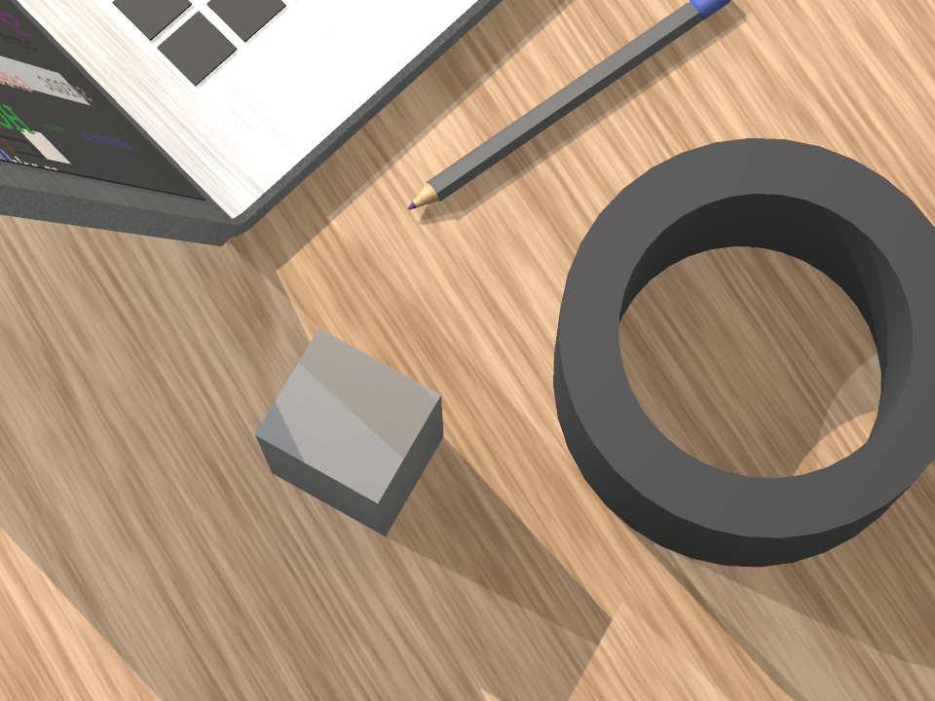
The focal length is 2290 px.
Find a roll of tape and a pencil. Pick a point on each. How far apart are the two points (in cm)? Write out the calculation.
Roll of tape: at (800, 223), depth ≈ 61.9 cm
Pencil: at (566, 100), depth ≈ 65.2 cm
Offset across the image ≈ 7.2 cm
Depth offset = 65.2 − 61.9 = 3.3 cm
Total distance = √(offset across the image² + depth offset²) = √(7.2² + 3.3²) = 7.9 cm
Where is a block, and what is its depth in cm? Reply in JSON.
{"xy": [352, 431], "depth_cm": 58.4}
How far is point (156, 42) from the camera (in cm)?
65.0
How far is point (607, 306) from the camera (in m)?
0.59
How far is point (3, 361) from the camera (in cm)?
64.1
